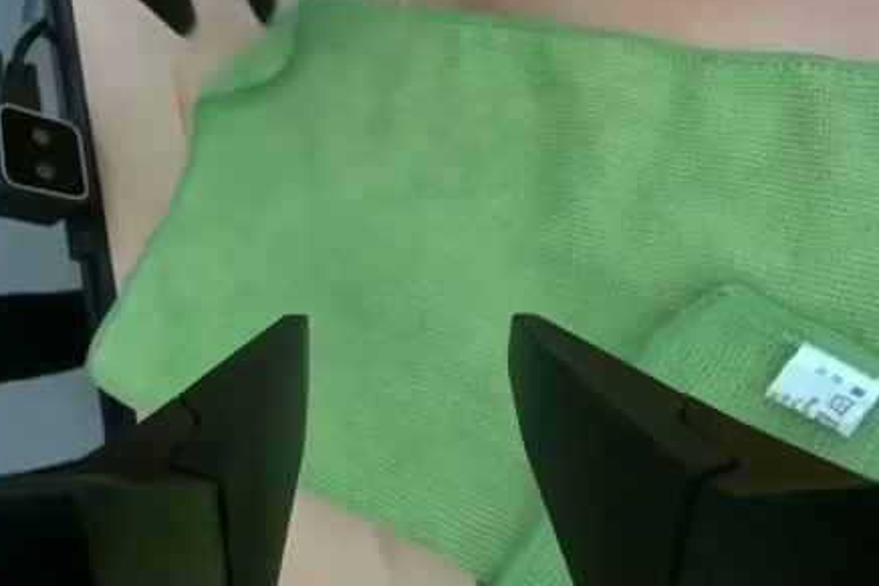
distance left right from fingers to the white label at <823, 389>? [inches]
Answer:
4.6 to the right
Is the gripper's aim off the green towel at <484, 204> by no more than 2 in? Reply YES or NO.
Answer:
YES
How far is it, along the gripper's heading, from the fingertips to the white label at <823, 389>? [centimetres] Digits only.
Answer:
5.4
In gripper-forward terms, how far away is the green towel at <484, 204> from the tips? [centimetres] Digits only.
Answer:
12.7
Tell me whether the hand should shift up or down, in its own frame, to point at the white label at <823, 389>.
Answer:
down
